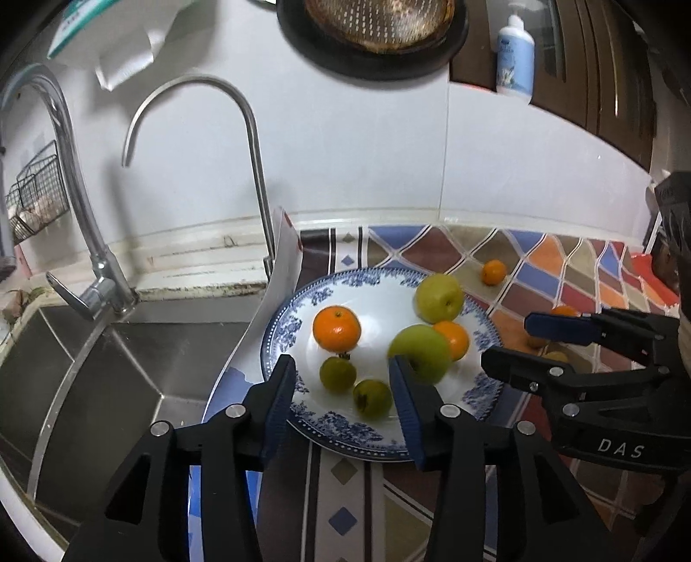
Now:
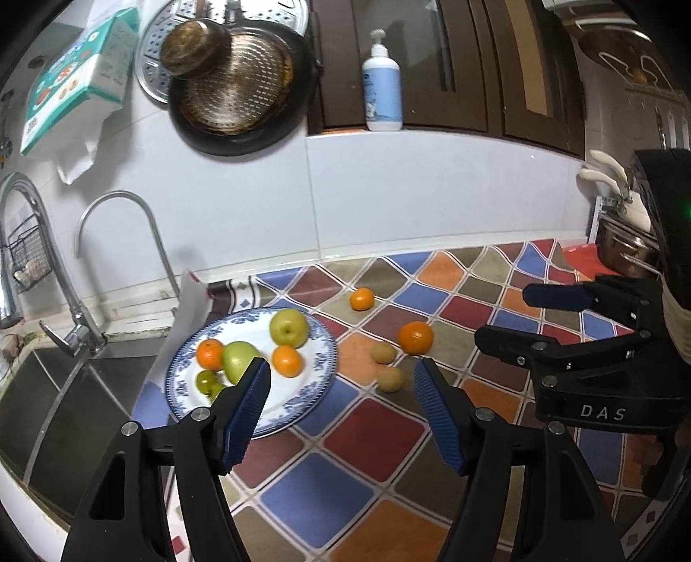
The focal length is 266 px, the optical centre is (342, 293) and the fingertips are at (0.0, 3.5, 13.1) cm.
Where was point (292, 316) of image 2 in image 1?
[450, 284]
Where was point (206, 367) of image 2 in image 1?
[332, 349]
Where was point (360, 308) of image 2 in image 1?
[491, 283]
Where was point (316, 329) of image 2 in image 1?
[464, 302]
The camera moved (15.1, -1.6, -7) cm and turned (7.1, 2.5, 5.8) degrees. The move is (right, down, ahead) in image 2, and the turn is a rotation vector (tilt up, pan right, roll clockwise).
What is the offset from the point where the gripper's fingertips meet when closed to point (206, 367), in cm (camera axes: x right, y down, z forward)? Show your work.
In image 1: (332, 349)
Lens distortion: too large to triangulate
Depth ~ 28.0 cm
Right of the camera ~ -16.3 cm
Down from the camera ~ 8.9 cm
Offset = (right, down, depth) - fingertips = (-16.3, 8.9, 28.0) - (0.0, 3.5, 13.1) = (-16.3, 5.4, 14.9) cm
Between the fingers? no
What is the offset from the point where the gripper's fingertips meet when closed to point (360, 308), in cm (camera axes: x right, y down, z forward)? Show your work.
In image 1: (491, 283)
Lens distortion: too large to triangulate
Depth ~ 37.6 cm
Right of the camera = (x - centre x) * depth / focal length = (360 - 342) * 37.6 / 266 = 2.5 cm
Down from the camera = (y - centre y) * depth / focal length = (308 - 293) * 37.6 / 266 = 2.1 cm
Offset = (right, down, depth) - fingertips = (2.5, 2.1, 37.6) - (0.0, 3.5, 13.1) = (2.5, -1.4, 24.5) cm
Between the fingers? no
